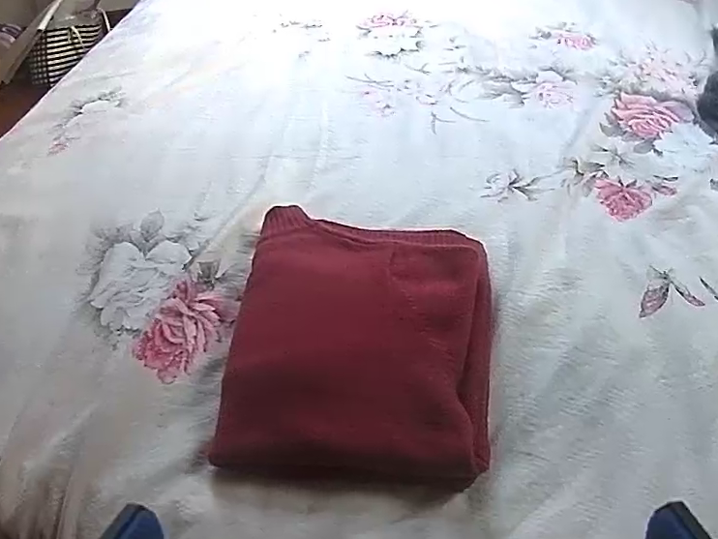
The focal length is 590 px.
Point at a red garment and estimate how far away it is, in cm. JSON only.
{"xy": [357, 362], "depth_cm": 52.3}
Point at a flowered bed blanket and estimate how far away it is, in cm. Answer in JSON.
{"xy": [696, 340], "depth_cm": 58.3}
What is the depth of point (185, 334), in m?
0.579
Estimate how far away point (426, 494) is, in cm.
49.0
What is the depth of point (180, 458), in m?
0.502
